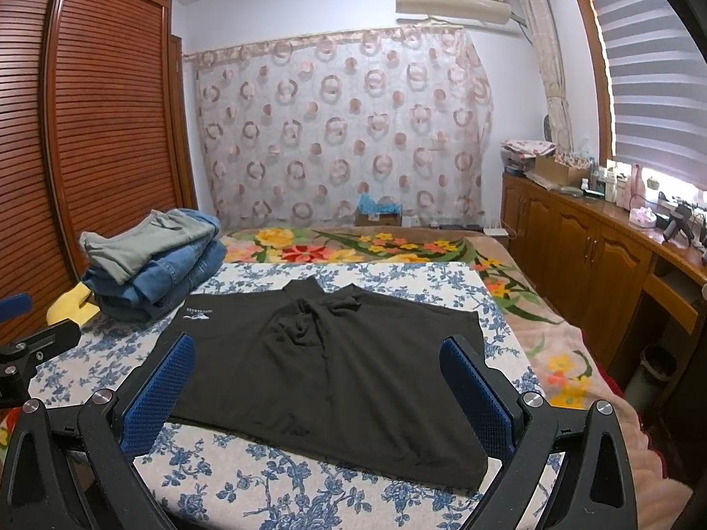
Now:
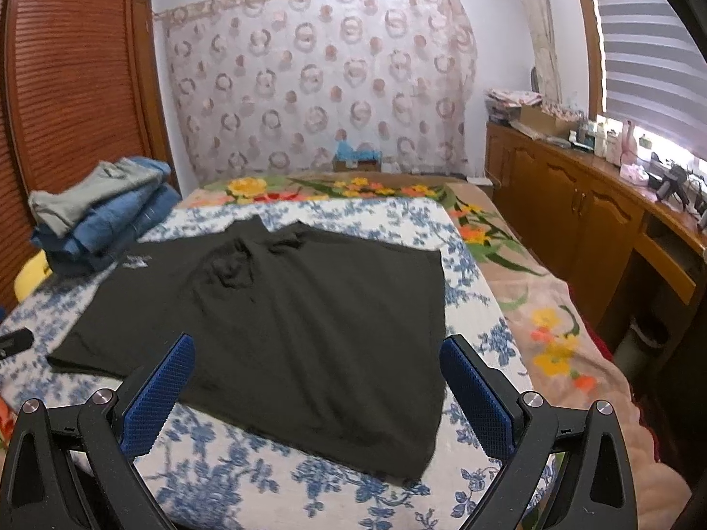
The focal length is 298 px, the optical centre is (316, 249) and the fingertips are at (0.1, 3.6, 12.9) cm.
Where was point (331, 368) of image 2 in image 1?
[403, 412]
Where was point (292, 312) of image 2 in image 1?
[363, 367]
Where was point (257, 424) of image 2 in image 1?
[347, 459]
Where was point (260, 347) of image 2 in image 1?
[340, 396]
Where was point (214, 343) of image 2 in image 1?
[298, 395]
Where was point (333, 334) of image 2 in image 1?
[400, 385]
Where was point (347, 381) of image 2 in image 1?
[417, 422]
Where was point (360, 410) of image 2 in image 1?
[430, 442]
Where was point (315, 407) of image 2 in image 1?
[395, 443]
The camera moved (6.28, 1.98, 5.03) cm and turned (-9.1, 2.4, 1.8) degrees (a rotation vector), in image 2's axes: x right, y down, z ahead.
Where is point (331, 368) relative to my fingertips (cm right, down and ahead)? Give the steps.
Match in image 1: (403, 412)
Lens distortion: too large to triangulate
Estimated depth ~ 21.0 cm
Right of the camera ~ 1.1 cm
Down from the camera ~ 8.9 cm
From the fingertips = (right, down, depth) - fingertips = (1.1, 8.9, 21.0) - (0.1, 3.6, 12.9) = (1.0, 5.3, 8.1) cm
Between the fingers? no
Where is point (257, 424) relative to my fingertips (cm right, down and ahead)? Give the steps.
Match in image 1: (347, 459)
Lens distortion: too large to triangulate
Estimated depth ~ 17.5 cm
Right of the camera ~ -4.1 cm
Down from the camera ~ 12.0 cm
From the fingertips = (right, down, depth) - fingertips = (-4.1, 12.0, 17.5) - (0.1, 3.6, 12.9) = (-4.2, 8.4, 4.6) cm
Between the fingers? no
